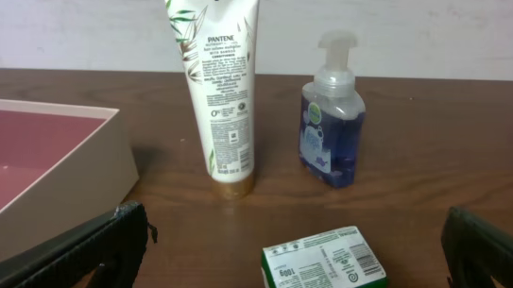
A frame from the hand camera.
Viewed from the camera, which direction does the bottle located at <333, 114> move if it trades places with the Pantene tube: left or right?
left
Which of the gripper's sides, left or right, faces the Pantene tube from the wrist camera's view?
left
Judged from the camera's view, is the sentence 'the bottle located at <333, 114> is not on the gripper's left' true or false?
true
